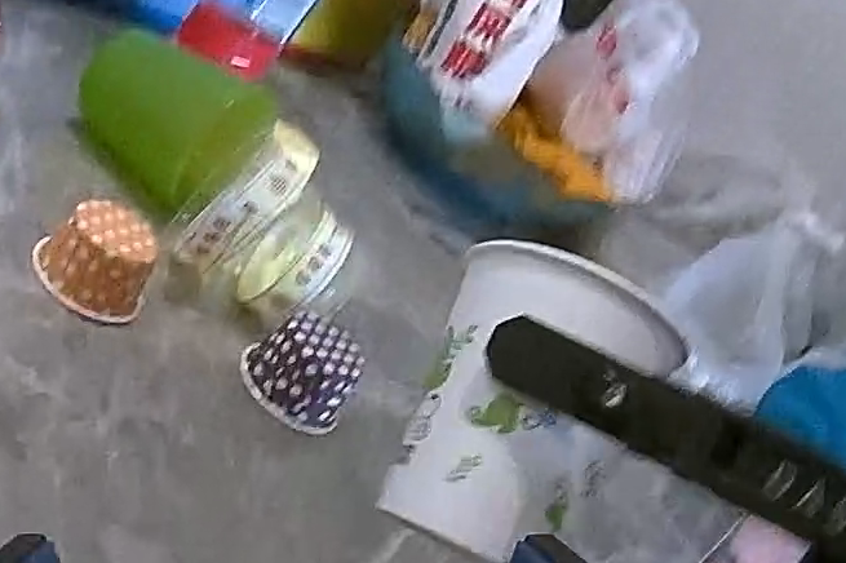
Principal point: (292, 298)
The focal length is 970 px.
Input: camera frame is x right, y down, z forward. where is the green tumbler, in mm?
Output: (-54, -104, 449)
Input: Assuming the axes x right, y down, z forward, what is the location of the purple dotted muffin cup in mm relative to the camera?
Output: (9, 15, 399)
